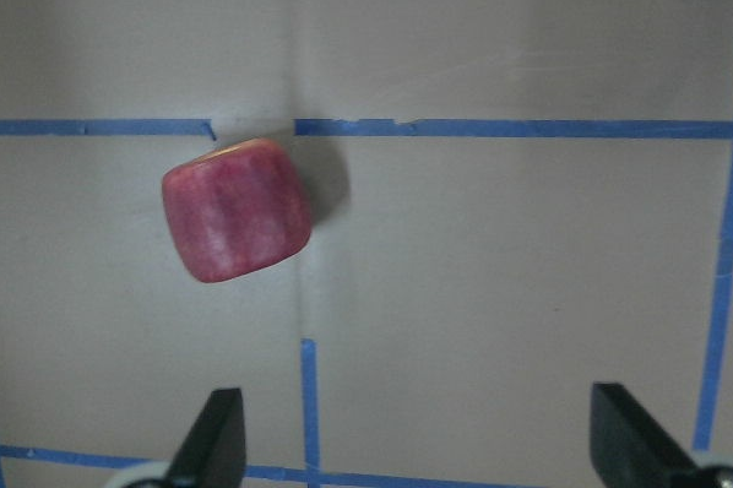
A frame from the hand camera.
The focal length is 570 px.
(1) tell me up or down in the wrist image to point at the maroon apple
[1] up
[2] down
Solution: [1]
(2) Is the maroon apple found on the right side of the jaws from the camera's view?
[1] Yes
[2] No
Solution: [2]
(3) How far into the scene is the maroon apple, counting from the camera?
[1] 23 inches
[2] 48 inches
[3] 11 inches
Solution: [3]
